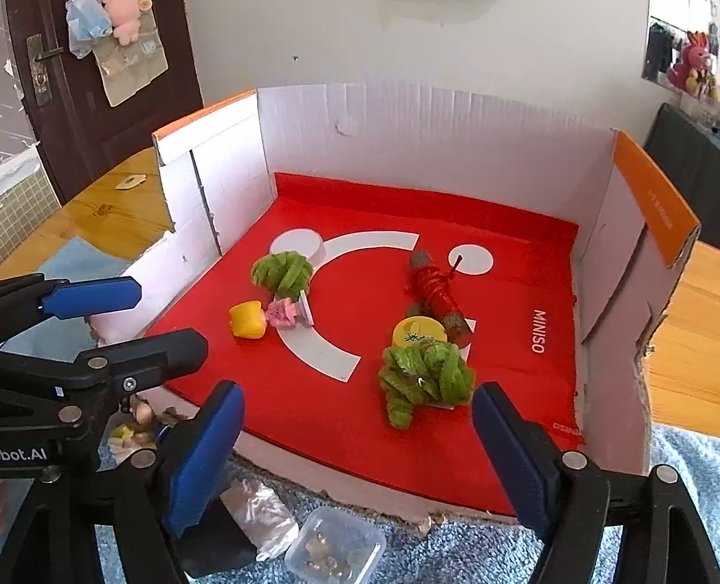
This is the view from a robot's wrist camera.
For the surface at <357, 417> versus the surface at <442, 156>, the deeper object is the surface at <442, 156>.
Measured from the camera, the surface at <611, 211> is 7 in away.
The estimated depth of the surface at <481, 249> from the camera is 10 in.
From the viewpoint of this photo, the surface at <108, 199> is 15 in away.
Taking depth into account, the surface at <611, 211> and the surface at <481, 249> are 4 in apart.
